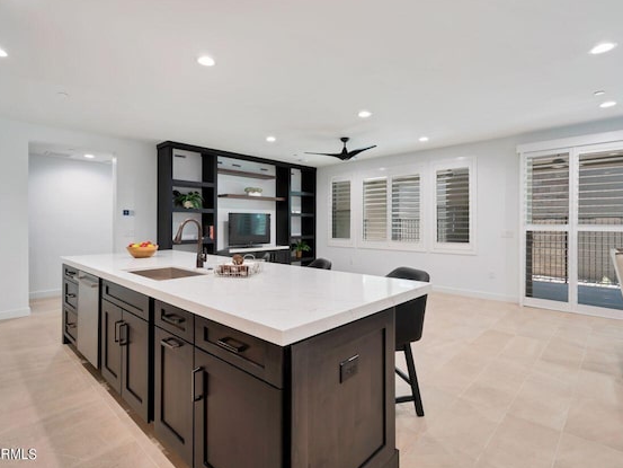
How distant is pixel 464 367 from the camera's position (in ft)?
9.24

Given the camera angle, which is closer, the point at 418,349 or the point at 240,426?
the point at 240,426

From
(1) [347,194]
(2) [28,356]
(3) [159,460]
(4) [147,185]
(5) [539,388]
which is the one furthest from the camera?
(1) [347,194]

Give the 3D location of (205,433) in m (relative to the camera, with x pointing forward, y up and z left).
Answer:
(1.43, -0.86, 0.45)

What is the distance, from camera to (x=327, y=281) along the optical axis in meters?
1.94

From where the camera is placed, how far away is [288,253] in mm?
7128

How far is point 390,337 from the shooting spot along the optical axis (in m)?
1.61

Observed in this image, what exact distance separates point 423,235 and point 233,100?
13.4ft

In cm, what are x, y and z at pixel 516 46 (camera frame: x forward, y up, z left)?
(250, 142, -156)

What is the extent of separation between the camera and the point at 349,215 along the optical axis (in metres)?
7.36

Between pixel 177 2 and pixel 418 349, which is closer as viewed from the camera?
pixel 177 2

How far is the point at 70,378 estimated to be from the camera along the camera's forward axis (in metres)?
2.66

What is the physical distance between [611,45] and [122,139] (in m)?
5.96

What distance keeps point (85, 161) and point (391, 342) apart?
6.64m

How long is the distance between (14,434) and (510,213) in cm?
592

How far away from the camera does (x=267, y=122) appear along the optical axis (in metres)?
4.42

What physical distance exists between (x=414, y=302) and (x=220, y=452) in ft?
4.20

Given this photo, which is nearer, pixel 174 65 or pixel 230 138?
pixel 174 65

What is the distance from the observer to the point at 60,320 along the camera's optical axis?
170 inches

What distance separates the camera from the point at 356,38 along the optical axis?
2.42 m

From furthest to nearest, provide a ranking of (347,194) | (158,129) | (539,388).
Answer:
(347,194)
(158,129)
(539,388)

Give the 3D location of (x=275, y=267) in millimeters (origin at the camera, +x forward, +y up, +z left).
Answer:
(2559, -261, 274)

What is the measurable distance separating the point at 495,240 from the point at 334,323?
16.2 ft
